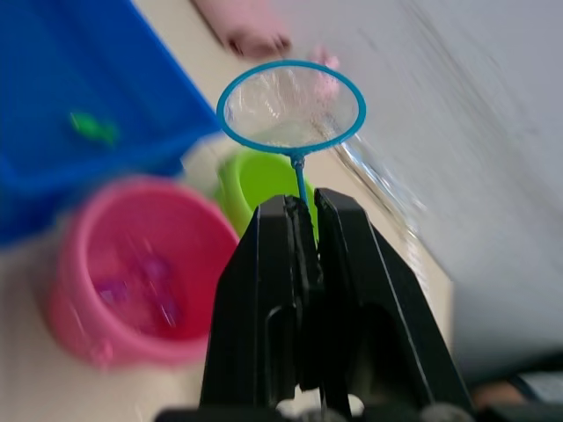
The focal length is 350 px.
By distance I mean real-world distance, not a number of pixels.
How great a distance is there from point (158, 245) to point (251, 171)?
113mm

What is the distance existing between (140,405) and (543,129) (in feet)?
2.409

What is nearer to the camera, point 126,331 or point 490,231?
point 126,331

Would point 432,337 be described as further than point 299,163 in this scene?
No

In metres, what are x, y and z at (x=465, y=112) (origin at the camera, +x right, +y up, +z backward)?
(0.347, 0.181, -0.649)

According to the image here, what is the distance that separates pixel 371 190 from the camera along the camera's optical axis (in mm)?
725

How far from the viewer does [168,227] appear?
241mm

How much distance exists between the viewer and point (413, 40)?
2.094 ft

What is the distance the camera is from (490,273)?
2.451 feet

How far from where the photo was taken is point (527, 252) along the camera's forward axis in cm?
70.7

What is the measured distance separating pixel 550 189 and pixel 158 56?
710 mm

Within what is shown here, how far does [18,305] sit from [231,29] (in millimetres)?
508

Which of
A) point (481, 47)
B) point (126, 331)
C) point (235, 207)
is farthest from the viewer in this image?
point (481, 47)

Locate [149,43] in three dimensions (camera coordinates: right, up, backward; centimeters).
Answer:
(-12.5, 15.4, -32.1)

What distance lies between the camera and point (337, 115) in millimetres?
182

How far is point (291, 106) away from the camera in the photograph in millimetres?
187

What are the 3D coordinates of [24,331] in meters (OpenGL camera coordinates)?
(-0.164, -0.079, -0.217)

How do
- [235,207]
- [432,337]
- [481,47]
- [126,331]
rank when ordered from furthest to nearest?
[481,47], [235,207], [126,331], [432,337]

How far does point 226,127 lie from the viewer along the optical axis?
183mm

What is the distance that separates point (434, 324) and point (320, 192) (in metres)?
0.039

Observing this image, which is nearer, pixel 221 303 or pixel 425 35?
pixel 221 303

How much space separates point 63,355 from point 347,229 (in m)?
0.239

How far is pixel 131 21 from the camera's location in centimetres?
32.2
